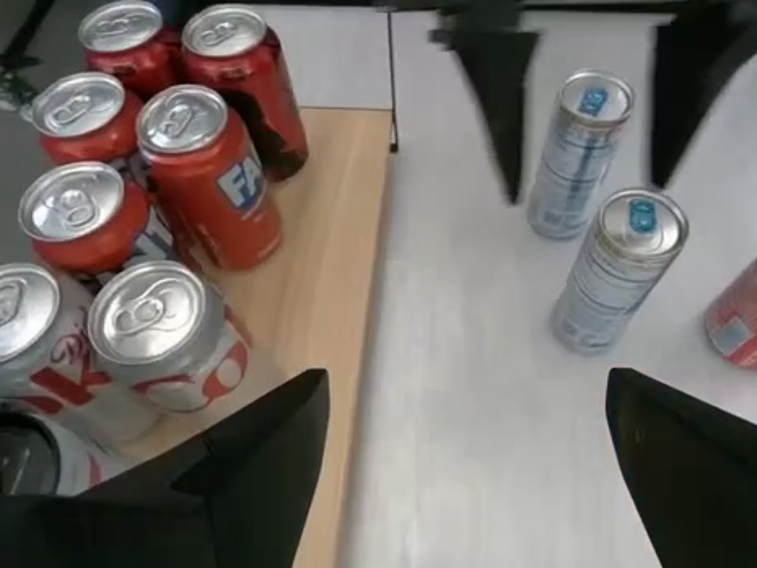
TCP-closest the silver can at 635,236 or the pale can at 170,339: The pale can.
